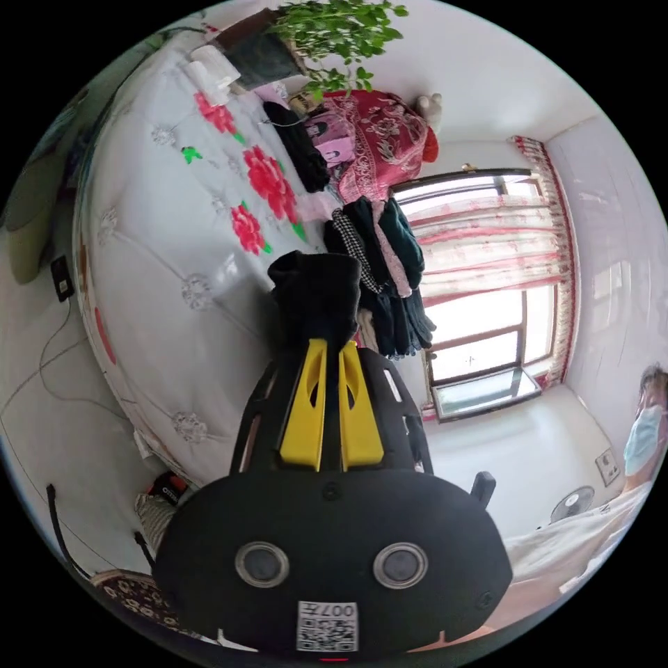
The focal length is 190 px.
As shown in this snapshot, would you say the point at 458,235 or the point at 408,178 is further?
the point at 458,235

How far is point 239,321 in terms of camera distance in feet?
0.632

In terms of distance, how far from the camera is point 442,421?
221.3 cm

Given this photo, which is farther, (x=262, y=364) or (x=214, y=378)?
(x=262, y=364)

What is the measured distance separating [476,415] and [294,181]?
3033 mm

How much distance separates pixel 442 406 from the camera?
2.452 meters

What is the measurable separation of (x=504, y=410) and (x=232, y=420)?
3.178 m

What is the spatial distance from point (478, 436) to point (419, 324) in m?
2.232

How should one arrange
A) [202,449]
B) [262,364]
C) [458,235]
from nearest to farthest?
[202,449] < [262,364] < [458,235]

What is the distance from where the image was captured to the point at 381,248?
548 millimetres

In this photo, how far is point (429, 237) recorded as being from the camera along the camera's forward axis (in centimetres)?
166.7

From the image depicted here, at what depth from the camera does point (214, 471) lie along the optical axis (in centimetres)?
12.9

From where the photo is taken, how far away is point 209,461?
0.129 metres

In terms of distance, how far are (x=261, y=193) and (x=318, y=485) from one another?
40.2cm

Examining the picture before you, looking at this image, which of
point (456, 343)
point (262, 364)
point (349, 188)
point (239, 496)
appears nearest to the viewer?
point (239, 496)

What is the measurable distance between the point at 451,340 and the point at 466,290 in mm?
816

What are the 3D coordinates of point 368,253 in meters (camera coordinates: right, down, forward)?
(0.102, -0.277, 0.593)

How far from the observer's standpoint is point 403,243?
53.2cm

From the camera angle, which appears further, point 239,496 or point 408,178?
point 408,178

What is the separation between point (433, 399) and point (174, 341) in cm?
287.2

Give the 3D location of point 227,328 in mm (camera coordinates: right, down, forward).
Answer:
(-108, -10, 175)

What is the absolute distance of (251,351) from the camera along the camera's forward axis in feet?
0.667

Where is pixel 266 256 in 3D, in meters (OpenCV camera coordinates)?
(-0.107, -0.126, 0.271)
